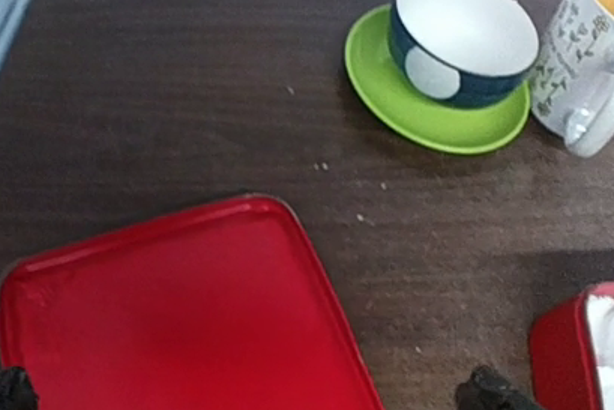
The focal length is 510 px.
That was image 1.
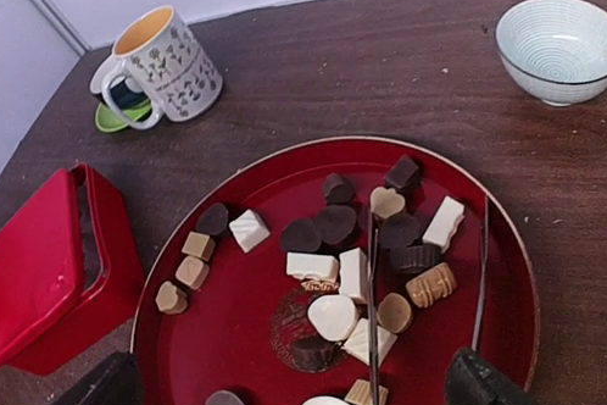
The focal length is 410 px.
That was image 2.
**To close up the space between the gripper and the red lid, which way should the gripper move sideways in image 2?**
left

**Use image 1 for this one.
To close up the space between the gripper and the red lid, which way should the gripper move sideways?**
left

